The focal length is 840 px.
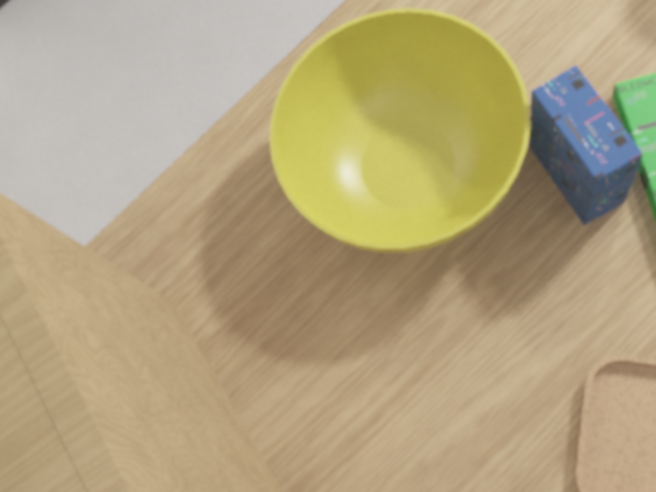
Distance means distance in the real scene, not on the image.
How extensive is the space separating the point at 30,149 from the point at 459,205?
1.43m

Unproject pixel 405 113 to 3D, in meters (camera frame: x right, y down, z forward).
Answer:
(0.063, -0.108, 0.694)

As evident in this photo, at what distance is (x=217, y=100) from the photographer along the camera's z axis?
180.1 cm

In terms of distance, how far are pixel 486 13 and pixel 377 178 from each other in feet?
0.56

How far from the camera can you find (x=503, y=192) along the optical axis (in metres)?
0.58

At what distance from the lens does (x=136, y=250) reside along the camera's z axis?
2.336ft

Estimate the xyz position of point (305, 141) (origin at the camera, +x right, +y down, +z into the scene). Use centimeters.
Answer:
(-1.8, -8.3, 67.0)

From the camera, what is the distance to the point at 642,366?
23.63 inches

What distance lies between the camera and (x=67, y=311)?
1.433 feet

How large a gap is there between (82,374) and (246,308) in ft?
0.93

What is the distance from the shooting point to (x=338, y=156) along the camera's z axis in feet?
2.26

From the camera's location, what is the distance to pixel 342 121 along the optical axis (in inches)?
27.19

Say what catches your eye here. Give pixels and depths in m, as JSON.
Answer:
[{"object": "bowl", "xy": [400, 130], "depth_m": 0.692}, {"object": "box", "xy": [581, 146], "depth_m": 0.564}]

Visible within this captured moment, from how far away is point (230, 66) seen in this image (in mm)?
1820
